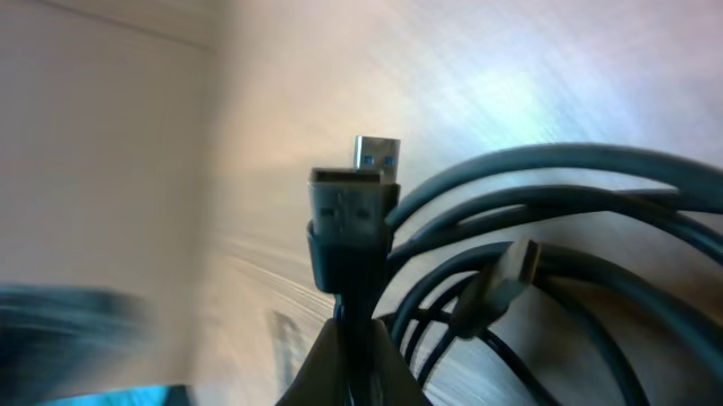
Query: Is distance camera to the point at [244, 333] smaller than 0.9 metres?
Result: Yep
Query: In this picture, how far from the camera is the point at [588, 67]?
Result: 0.096 metres
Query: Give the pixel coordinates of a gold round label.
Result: Gold round label not found
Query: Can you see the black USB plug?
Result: Yep
